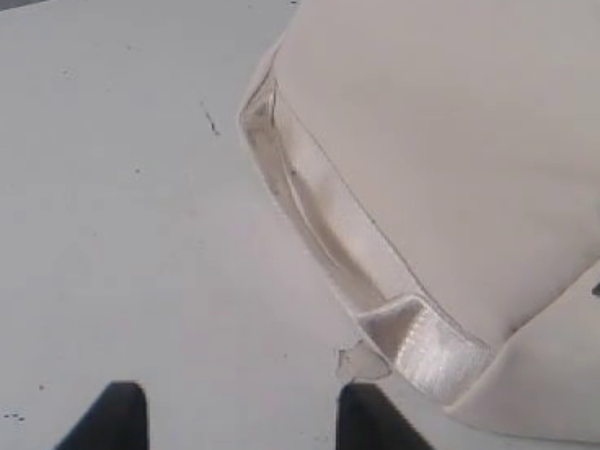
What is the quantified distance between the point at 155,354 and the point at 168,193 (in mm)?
119

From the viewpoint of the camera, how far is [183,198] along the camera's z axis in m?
0.422

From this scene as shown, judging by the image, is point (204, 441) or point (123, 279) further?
point (123, 279)

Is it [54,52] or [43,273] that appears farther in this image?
[54,52]

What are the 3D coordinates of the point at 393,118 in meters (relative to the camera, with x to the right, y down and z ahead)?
(0.037, -0.043, 0.327)

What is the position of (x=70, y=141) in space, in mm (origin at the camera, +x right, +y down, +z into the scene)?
(-140, -51, 481)

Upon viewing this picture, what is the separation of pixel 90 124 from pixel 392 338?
0.898ft

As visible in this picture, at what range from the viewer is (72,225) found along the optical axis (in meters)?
0.409

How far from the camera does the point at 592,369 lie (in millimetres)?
256

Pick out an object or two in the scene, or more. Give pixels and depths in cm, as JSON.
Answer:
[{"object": "bag", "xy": [496, 118], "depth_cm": 29.5}]

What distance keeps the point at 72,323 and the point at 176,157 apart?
5.41 inches

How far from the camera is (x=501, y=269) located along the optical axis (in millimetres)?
281

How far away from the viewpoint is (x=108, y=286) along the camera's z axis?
36.8cm

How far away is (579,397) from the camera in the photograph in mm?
262

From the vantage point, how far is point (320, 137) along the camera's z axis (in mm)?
352

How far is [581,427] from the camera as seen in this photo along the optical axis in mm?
270

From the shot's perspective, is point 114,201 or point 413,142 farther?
point 114,201

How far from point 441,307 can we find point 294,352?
6.8 cm
